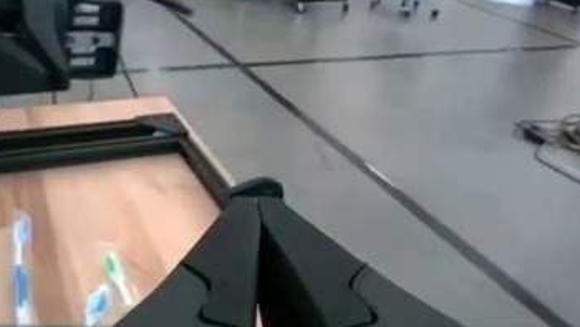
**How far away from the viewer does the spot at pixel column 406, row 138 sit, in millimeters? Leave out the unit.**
2984

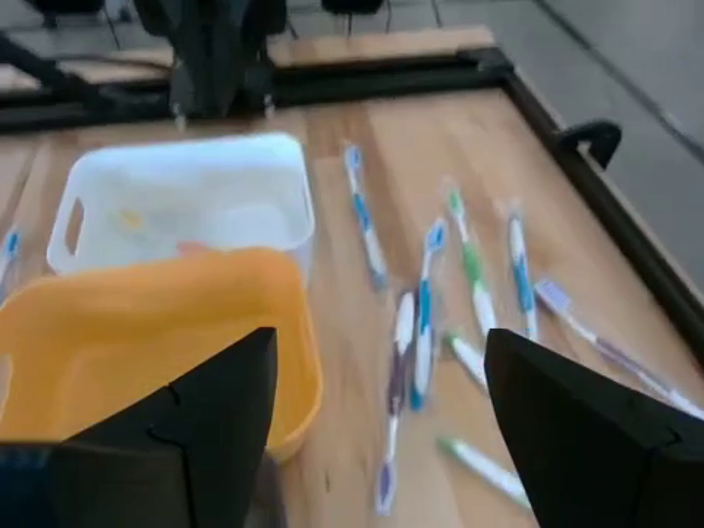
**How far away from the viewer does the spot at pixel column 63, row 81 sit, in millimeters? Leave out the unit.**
522

